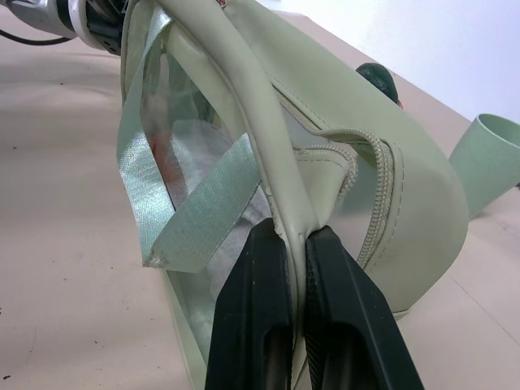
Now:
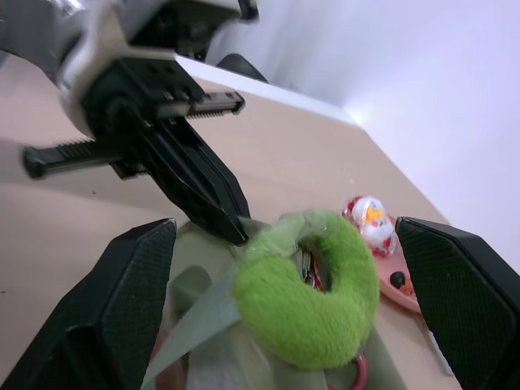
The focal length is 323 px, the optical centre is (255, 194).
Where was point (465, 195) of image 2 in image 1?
[403, 40]
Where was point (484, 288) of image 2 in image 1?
on the gripper
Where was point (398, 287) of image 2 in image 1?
hidden
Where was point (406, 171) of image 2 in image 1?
[349, 38]
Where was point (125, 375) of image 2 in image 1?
on the gripper
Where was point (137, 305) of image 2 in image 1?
on the gripper
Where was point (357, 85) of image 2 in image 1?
out of view
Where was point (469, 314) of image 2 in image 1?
on the gripper
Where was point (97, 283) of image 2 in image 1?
on the gripper
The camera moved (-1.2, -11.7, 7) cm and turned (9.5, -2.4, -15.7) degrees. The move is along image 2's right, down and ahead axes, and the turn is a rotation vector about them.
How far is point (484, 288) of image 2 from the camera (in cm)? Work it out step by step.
Same point in image 1: it moves with the camera, so can't triangulate
Depth by eye ≈ 6.4 cm
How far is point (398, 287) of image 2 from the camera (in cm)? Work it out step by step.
Same point in image 1: hidden, so can't triangulate
Depth by eye ≈ 38.9 cm
